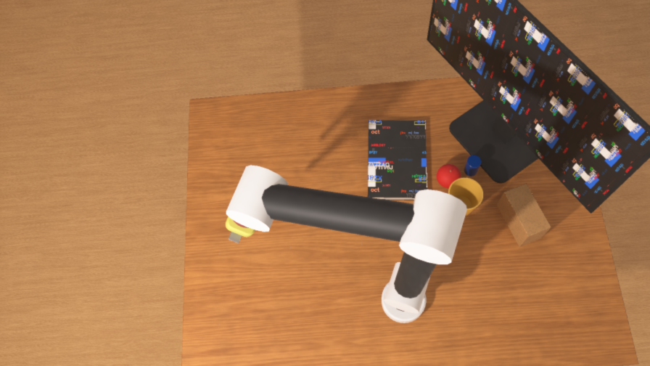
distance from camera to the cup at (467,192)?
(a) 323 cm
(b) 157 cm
(b)
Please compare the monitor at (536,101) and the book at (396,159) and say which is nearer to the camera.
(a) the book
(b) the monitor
(b)
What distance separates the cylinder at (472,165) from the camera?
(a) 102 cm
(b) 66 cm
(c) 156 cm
(c)
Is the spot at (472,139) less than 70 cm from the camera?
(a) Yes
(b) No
(b)
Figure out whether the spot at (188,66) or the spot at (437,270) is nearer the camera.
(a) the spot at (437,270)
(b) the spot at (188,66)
(a)
